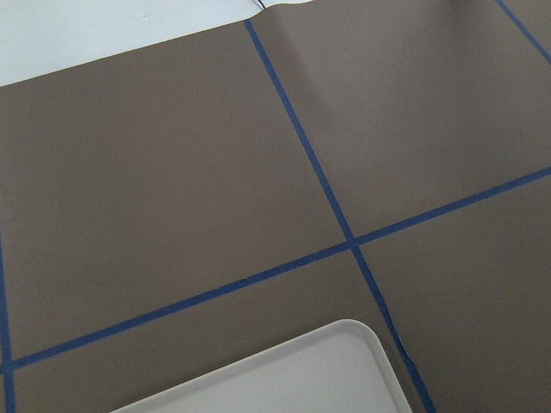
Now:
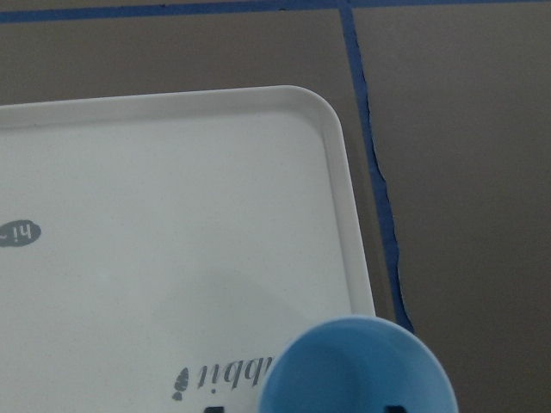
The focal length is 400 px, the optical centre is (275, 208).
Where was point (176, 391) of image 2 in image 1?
out of view
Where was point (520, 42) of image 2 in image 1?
[468, 237]
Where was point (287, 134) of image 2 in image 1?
[346, 348]
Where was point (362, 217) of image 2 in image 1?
[407, 392]
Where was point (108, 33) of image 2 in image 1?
[217, 309]
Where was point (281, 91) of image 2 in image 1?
[335, 322]
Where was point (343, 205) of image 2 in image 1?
[394, 388]
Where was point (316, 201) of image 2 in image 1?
[377, 390]
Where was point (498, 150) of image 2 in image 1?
[475, 320]
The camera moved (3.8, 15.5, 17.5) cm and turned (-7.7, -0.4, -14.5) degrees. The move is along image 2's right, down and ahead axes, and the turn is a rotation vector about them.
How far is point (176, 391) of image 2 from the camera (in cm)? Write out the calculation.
In image 1: out of view, so can't triangulate
Estimated depth ≈ 22.0 cm
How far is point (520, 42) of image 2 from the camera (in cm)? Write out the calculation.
In image 1: (468, 237)
Lens distortion: small
Corrected for the turn = (468, 237) rotated by (7.7, 0.4, 14.5) degrees = (463, 231)
Parallax in y = 231 − 42 = 189 px
Pixels from centre = 231 − 208 = 23 px
Depth = (focal length × move down − pixels from centre × move ahead) ÷ parallax = (400 × 15.5 − 23 × 17.5) ÷ 189 = (6200 − 402.5) ÷ 189 = 5797.5 ÷ 189 = 30.7 cm
